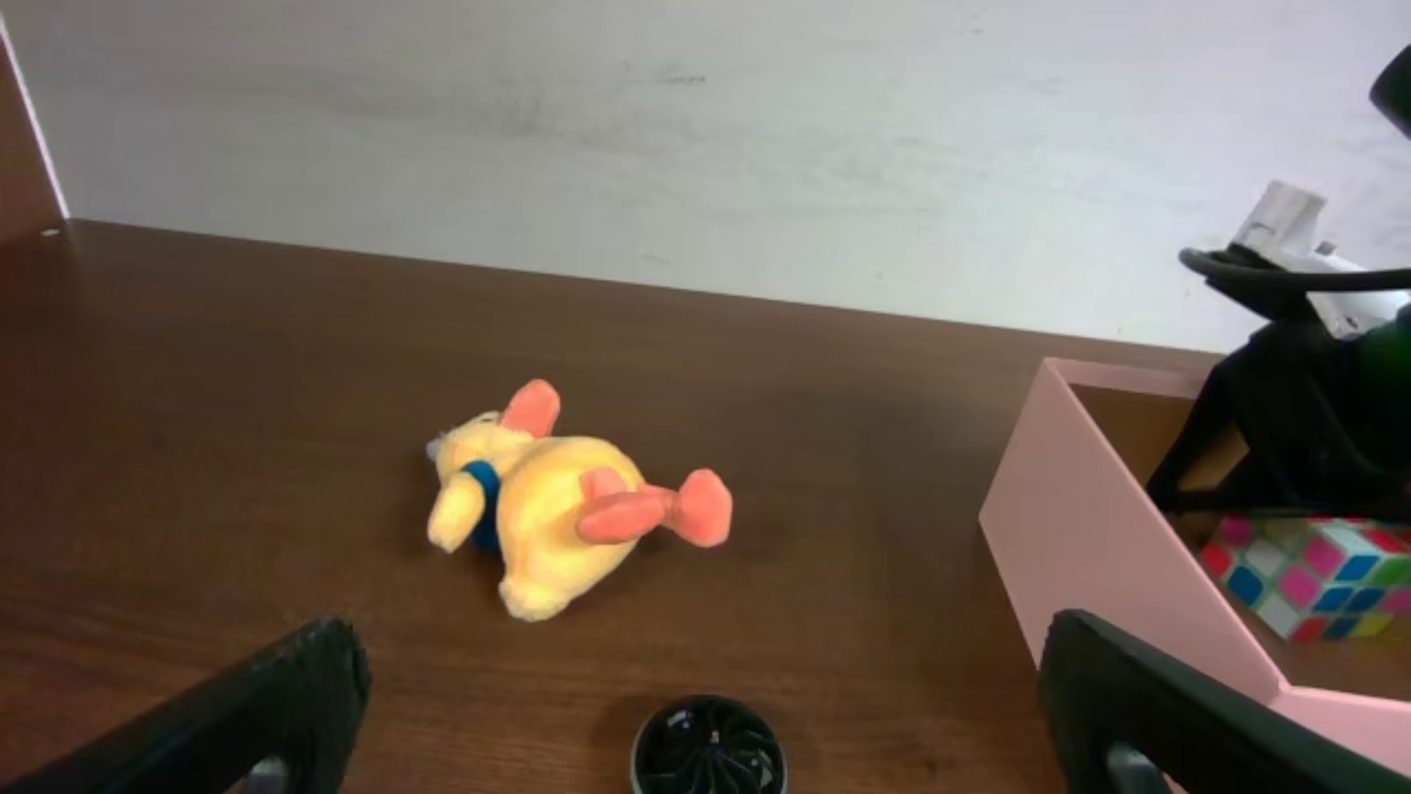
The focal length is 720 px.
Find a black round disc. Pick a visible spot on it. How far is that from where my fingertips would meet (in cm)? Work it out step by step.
Where the fingertips would meet: pixel (695, 651), depth ≈ 9.5 cm
Black round disc: pixel (708, 750), depth ≈ 23.9 cm
Forward = object depth − fingertip depth = 23.9 − 9.5 = 14.4 cm
Right of the fingertips ≈ 0.3 cm
Down from the fingertips ≈ 8.5 cm
Total distance = √(forward² + right² + down²) = √(14.4² + 0.3² + 8.5²) = 16.7 cm
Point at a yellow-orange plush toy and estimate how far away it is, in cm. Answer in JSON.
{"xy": [552, 499], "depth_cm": 29.5}
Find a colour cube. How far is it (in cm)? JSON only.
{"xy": [1315, 572], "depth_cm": 32.5}
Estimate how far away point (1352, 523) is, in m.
0.327
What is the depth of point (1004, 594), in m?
0.349
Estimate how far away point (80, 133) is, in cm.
57.2
